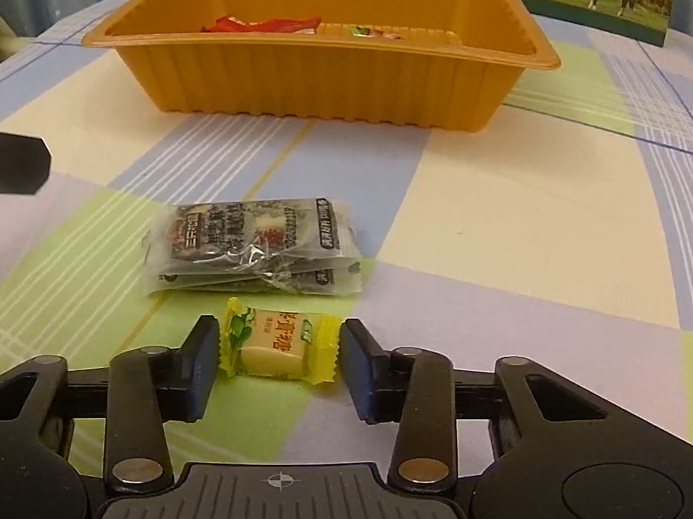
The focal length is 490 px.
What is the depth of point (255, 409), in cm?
15.4
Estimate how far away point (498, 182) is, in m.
0.244
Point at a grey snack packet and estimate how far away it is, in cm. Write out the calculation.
Location: (255, 245)
Endpoints: (146, 247), (351, 227)
Size in the image = √((351 - 146)² + (247 - 227)²) = 206 px
Real size ≈ 8.4 cm
Depth = focal length × real size / size in the image = 490 × 8.4 / 206 = 20.0 cm
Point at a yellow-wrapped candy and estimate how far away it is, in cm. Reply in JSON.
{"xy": [278, 346], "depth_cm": 15.8}
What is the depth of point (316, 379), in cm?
15.8
